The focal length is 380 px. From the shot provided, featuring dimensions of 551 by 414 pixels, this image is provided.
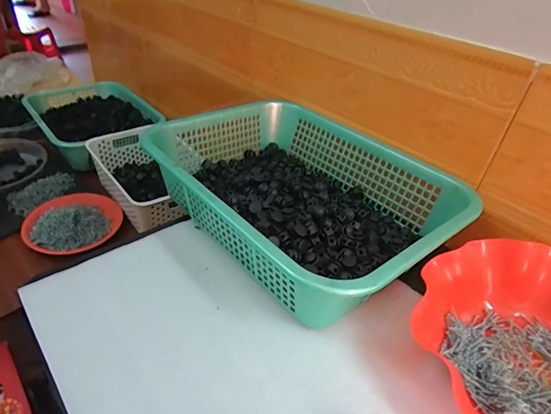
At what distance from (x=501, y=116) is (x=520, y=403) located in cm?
30.2

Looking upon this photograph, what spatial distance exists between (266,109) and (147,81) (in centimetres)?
75.4

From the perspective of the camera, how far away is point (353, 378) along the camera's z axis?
384 millimetres

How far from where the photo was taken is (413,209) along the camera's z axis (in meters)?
0.555

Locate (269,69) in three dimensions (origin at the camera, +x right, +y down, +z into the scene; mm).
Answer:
(-13, -257, 724)

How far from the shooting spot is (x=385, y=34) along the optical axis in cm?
51.9

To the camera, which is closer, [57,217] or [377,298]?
[377,298]

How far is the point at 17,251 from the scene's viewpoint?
0.735 m

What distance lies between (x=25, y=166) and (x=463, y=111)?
3.249 ft

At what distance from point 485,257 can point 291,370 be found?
0.260 meters

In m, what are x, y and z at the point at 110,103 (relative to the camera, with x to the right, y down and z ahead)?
(-0.521, -0.326, 1.180)

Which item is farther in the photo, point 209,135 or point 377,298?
point 209,135

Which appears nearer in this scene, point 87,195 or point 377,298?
point 377,298

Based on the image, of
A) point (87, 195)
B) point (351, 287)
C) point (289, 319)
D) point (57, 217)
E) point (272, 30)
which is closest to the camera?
point (351, 287)

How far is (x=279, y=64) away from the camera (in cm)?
70.6

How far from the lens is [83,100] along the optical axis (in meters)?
1.199

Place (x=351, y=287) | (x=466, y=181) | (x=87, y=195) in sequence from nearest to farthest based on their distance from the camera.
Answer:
(x=351, y=287) < (x=466, y=181) < (x=87, y=195)

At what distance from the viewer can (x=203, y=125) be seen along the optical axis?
603mm

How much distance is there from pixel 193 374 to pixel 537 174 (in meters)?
0.434

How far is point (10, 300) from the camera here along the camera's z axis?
65.8 cm

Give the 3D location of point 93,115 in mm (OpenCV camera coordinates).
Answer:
(-569, -283, 1163)

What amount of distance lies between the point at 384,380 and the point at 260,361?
125 millimetres

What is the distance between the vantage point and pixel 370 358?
40.8 centimetres
